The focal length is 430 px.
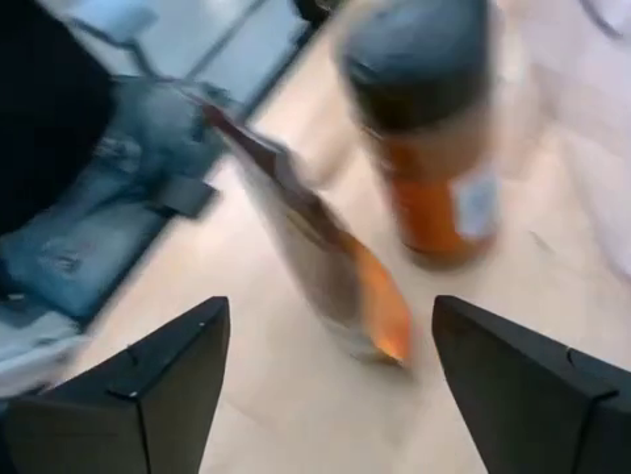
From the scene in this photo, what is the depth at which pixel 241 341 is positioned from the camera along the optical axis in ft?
0.694

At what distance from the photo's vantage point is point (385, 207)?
8.96 inches

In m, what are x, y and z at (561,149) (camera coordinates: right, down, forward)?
(0.117, -0.042, 0.210)

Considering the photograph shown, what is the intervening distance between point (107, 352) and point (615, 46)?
12.86 inches

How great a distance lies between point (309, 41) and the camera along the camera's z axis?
0.351 meters

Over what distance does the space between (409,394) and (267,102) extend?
239 millimetres

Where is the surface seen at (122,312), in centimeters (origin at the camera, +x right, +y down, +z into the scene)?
(-11.8, 4.6, 25.3)

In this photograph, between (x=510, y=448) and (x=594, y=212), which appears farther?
(x=594, y=212)

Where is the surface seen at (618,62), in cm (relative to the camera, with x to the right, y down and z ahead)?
(15.6, -9.0, 22.7)

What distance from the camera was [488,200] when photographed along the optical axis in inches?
6.35

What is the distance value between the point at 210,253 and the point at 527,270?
168 mm

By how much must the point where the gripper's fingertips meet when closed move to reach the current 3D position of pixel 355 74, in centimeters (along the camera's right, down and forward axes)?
(0.8, -6.8, 1.8)

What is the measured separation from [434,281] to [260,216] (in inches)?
4.37

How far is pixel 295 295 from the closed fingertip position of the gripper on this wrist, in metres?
0.108

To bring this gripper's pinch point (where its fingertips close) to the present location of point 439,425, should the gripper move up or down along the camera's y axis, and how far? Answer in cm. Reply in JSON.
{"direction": "down", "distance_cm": 5.1}

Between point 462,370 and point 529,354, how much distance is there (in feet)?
0.071

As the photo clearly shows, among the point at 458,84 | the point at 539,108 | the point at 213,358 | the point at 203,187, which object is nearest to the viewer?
the point at 213,358

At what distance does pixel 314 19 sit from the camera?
34.6 centimetres

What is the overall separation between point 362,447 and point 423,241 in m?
0.084

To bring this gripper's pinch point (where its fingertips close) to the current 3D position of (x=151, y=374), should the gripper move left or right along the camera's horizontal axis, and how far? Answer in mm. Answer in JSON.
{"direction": "left", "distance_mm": 29}

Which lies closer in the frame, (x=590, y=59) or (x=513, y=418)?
(x=513, y=418)

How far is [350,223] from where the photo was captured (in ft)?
0.753

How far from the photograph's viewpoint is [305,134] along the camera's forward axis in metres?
0.286

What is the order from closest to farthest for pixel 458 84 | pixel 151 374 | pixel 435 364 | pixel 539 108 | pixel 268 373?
1. pixel 151 374
2. pixel 458 84
3. pixel 435 364
4. pixel 268 373
5. pixel 539 108

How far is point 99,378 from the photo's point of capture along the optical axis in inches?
2.43

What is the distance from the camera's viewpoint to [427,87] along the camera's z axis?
0.118 metres

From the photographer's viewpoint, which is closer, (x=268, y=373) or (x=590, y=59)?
(x=268, y=373)
